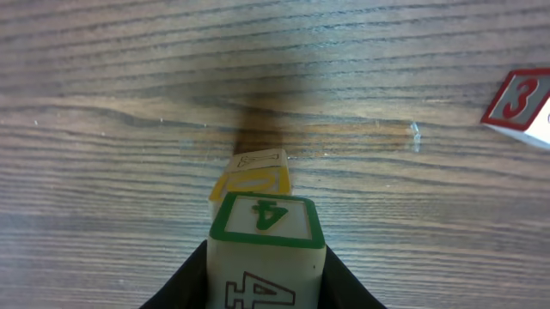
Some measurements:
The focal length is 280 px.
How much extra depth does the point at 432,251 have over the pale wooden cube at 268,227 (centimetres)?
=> 8.9
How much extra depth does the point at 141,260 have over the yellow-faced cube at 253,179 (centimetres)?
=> 6.1
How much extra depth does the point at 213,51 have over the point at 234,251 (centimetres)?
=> 7.0
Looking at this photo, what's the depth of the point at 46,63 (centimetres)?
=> 14.5
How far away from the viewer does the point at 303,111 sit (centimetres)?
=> 14.8
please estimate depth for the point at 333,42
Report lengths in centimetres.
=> 13.8
